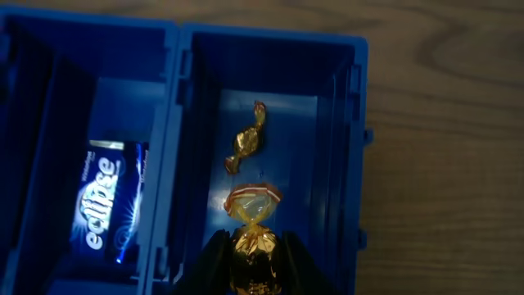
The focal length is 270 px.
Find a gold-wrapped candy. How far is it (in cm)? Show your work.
Position in the image: (248, 138)
Opposite edges: (229, 172), (265, 110)
Apparent span = sqrt((265 - 229)^2 + (172 - 110)^2) = 72 px
Actual span ≈ 5.6 cm
Depth = focal length * actual span / apparent span = 270 * 5.6 / 72 = 21.0 cm
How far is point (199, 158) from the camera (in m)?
0.175
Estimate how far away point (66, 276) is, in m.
0.176
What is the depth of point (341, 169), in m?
0.142
